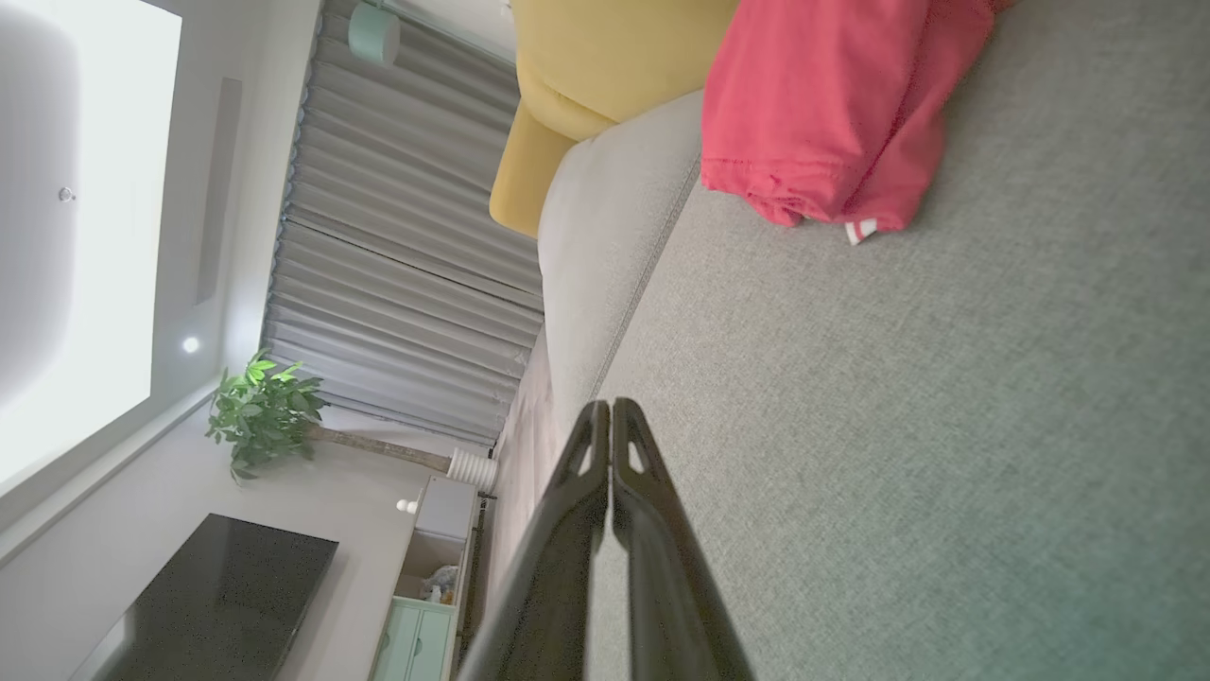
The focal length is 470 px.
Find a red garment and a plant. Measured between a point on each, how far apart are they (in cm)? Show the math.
Red garment: at (838, 72), depth ~ 16.1 cm
Plant: at (267, 405), depth ~ 293.2 cm
Difference across the image ~ 226.3 cm
Depth difference = 293.2 - 16.1 = 277.1 cm
Total distance = sqrt(difference across the image**2 + depth difference**2) = sqrt(226.3**2 + 277.1**2) = 357.8 cm
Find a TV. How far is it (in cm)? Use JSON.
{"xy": [208, 627], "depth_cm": 200.5}
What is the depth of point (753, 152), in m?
0.22
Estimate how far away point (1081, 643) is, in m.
0.10
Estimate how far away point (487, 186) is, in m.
3.47
